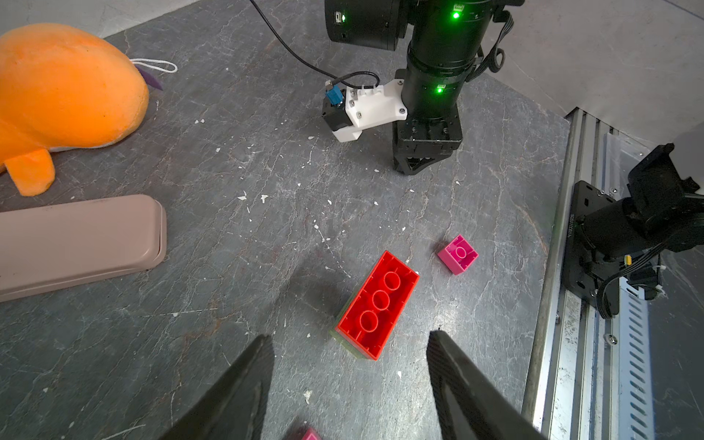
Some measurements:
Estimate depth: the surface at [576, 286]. about 12.4in
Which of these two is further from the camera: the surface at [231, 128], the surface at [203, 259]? the surface at [231, 128]
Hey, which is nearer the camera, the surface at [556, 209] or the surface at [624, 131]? the surface at [556, 209]
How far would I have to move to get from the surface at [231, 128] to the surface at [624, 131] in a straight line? about 30.0in
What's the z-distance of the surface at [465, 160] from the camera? about 15.5in
